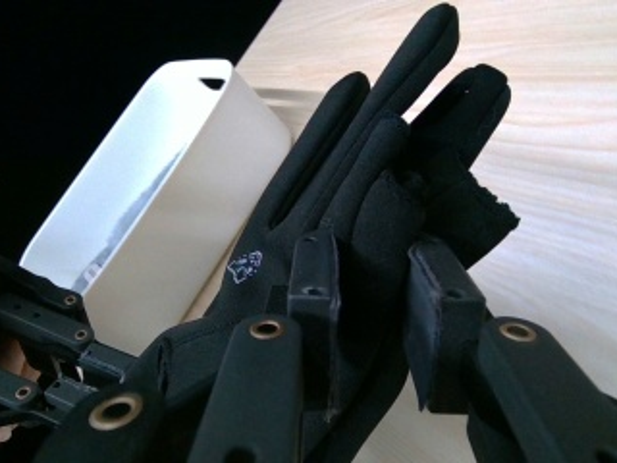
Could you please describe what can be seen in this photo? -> Black fabric gloves, with a small pale logo and some open fingertips, lie in front of the dark jaws of a gripper. To the left is an open white bin with something greyish inside. They are on a pale wood-grain surface, and the upper left corner of the view is very dark.
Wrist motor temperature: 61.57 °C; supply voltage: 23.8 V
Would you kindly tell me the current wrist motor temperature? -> 61.57 °C
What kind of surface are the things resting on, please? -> A pale wood-grain surface
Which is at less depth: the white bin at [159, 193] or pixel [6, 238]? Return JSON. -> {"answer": "white bin at [159, 193]"}
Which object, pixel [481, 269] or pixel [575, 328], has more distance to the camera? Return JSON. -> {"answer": "pixel [481, 269]"}
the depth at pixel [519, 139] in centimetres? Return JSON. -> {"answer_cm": 26.1}
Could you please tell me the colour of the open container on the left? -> White
